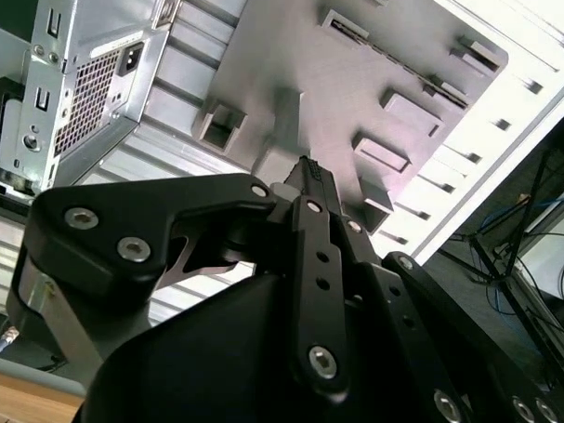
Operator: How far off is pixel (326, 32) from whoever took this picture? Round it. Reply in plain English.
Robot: It's 12 inches away.
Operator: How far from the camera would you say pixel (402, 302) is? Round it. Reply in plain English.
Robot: It's about 4 inches away.
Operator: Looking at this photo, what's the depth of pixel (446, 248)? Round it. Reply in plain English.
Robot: Roughly 52 inches from the viewpoint.
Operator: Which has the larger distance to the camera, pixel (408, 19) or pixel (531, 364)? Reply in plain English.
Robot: Pixel (531, 364) sits farther back.
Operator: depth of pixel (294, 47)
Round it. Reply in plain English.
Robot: Around 12 inches.
